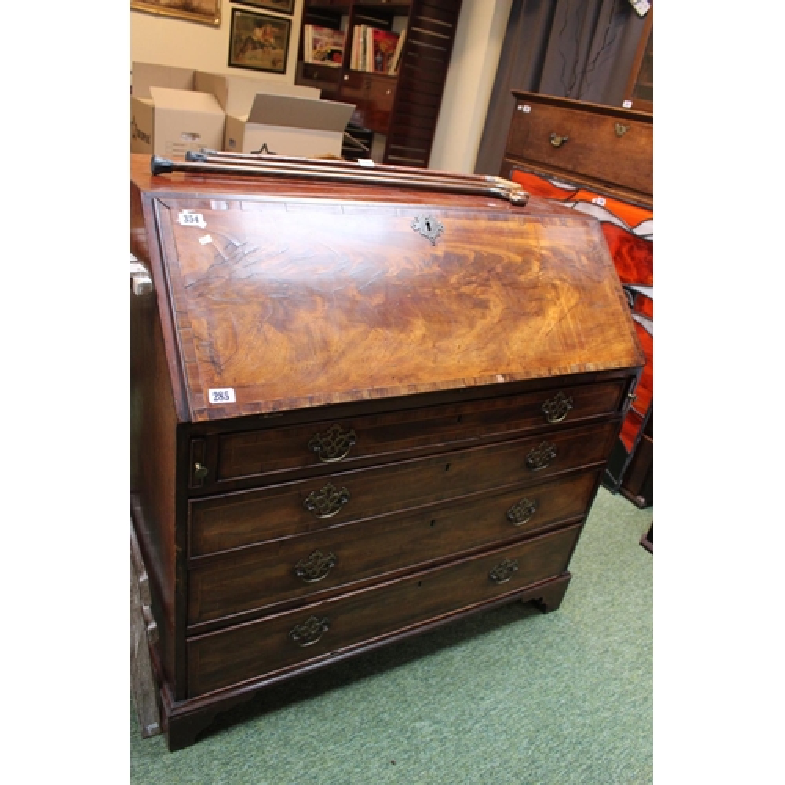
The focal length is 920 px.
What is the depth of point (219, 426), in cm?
157.4
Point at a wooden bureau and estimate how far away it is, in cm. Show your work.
Pixel: (357, 412)
Edges: (154, 666), (531, 200)
Apparent size = √((531 − 154)² + (666 − 200)²) = 599 px
Physical size ≈ 119.6 cm
Distance from the camera = focal length × physical size ÷ apparent size = 920 × 119.6 ÷ 599 = 183.7 cm
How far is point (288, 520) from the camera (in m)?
1.769
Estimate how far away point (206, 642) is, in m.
1.819
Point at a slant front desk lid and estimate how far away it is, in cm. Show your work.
Pixel: (368, 288)
Edges: (156, 278), (627, 306)
Apparent size = √((627 − 156)² + (306 − 278)²) = 472 px
Physical size ≈ 90.5 cm
Distance from the camera = focal length × physical size ÷ apparent size = 920 × 90.5 ÷ 472 = 176.4 cm
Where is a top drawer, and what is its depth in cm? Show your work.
Pixel: (396, 432)
Edges: (192, 463), (622, 394)
Apparent size = √((622 − 192)² + (463 − 394)²) = 436 px
Physical size ≈ 84.4 cm
Distance from the camera = focal length × physical size ÷ apparent size = 920 × 84.4 ÷ 436 = 178.1 cm
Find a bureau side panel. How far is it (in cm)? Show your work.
Pixel: (153, 456)
Edges: (138, 201), (167, 677)
Apparent size = √((167 − 138)² + (677 − 201)²) = 477 px
Physical size ≈ 93.5 cm
Distance from the camera = focal length × physical size ÷ apparent size = 920 × 93.5 ÷ 477 = 180.3 cm
